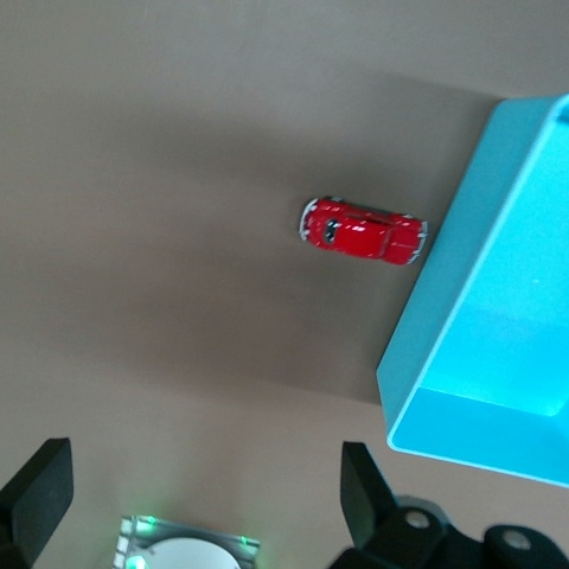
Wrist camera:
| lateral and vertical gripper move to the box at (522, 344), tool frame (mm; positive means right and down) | 313, 39 |
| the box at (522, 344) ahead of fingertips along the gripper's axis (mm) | 315 |
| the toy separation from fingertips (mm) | 292 |
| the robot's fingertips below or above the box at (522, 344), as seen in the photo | below |
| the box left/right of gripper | right |
